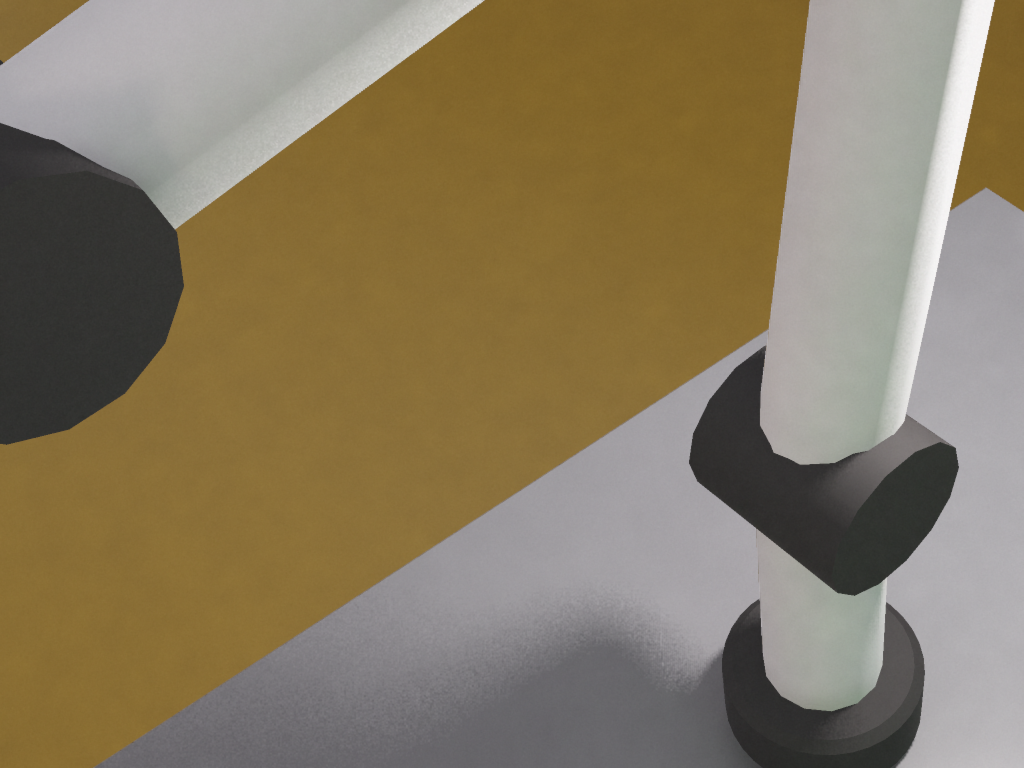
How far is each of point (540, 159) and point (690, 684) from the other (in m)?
1.490

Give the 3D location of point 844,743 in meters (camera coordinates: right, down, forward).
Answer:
(0.122, 0.132, 0.570)

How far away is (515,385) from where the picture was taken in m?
1.806

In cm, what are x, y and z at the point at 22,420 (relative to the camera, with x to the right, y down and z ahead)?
(-9.4, 0.7, 29.9)

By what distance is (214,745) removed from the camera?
64.9 centimetres

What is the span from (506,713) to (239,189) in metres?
1.575

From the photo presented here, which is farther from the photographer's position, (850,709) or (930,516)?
(850,709)

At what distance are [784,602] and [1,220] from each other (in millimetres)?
336

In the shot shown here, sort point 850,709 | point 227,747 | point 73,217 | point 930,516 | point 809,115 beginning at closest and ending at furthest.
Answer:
point 73,217 < point 809,115 < point 930,516 < point 850,709 < point 227,747

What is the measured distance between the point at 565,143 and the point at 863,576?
1630mm

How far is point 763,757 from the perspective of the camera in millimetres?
594

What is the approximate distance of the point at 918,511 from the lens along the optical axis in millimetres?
492

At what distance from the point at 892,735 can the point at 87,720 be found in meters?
1.191

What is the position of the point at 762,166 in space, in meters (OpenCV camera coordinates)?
(0.321, -0.278, 1.988)

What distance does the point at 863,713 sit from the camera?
57.6 cm

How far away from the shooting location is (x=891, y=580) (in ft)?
2.138

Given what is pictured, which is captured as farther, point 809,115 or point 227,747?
point 227,747

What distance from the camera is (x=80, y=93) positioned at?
0.939 feet

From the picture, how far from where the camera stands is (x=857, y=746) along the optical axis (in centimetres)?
57.0

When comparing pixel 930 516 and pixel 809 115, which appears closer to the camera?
pixel 809 115

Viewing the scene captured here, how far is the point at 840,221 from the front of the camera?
413 millimetres

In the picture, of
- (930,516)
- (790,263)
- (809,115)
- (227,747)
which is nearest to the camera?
(809,115)

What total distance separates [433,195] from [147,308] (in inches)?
69.25
